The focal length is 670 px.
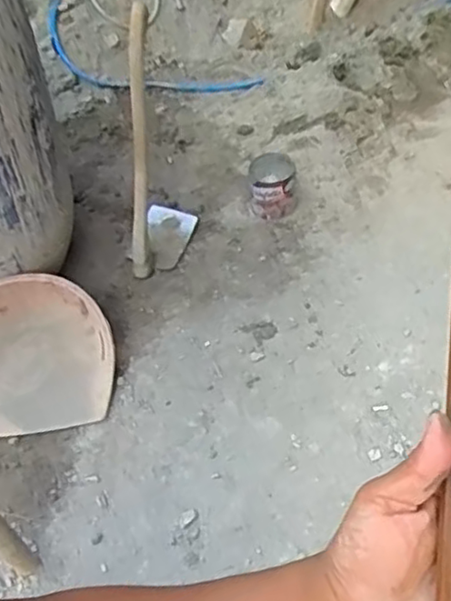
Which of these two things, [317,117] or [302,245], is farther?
[317,117]

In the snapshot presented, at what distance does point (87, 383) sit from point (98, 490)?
11.74 inches

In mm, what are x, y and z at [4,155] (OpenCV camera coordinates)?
(-513, -333, 1572)

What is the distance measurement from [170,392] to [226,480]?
0.991 ft

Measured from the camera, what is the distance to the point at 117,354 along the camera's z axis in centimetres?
185.9

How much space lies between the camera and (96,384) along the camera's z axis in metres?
1.789

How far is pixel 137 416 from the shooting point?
1753mm

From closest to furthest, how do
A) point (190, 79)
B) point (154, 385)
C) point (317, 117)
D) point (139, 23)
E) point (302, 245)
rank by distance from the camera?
point (139, 23), point (154, 385), point (302, 245), point (317, 117), point (190, 79)

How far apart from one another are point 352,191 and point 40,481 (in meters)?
1.354

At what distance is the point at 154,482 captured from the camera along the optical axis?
5.409ft

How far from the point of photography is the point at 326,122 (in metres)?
2.351

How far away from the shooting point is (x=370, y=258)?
2022 millimetres

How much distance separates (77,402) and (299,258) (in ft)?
2.630

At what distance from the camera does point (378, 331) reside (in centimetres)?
184.3

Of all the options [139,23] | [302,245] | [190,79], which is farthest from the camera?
[190,79]

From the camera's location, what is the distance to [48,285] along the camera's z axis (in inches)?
74.06

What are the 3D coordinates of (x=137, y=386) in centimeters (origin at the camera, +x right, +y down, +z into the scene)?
(-23.9, 23.6, 181.1)

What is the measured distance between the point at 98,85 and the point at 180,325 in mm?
1229

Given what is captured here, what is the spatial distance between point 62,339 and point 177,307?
0.353 metres

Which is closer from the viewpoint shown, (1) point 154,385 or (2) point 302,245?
(1) point 154,385

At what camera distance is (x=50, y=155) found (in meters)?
1.708

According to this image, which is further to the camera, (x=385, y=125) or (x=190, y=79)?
(x=190, y=79)

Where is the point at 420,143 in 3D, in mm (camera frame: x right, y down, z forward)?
(698, -561, 2403)
